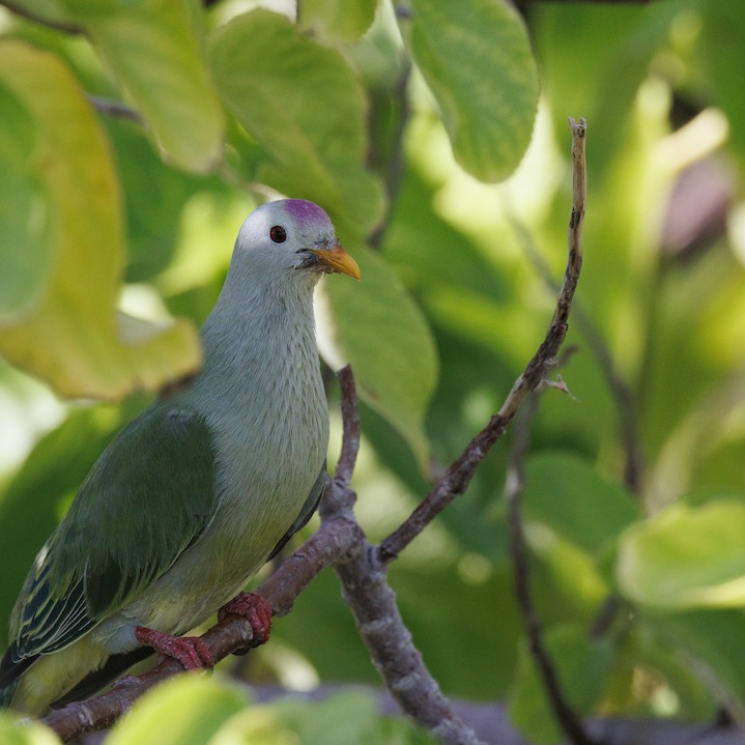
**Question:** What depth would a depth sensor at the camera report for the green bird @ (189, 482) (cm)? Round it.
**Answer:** 77

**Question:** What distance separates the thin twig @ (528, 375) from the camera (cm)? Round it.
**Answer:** 63

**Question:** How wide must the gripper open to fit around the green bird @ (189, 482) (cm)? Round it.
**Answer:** 8

